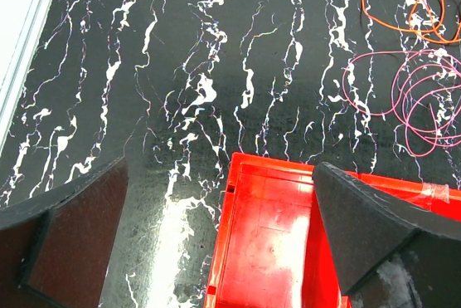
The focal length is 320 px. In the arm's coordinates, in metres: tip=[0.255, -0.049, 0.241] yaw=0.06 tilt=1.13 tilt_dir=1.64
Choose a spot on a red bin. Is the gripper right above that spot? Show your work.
Red bin: pixel (279, 241)
Where the gripper would land: (228, 192)
Error right in the picture ≈ 0.057 m
Error up in the picture ≈ -0.048 m
Picture right, in the arm's axes = (cos(yaw), sin(yaw)) = (cos(0.06), sin(0.06)) = (0.998, 0.060)
Picture up, in the arm's axes = (-sin(yaw), cos(yaw)) = (-0.060, 0.998)
Move = error right × picture right + error up × picture up = 0.057 × (0.998, 0.060) + (-0.048) × (-0.060, 0.998) = (0.060, -0.044) m
New position = tip + move = (0.255, -0.049) + (0.060, -0.044) = (0.315, -0.093) m
Length of the move = √(0.060² + (-0.044)²) = 0.074 m
Lined up (within 0.02 m)? 0.074 ≥ 0.02, so no
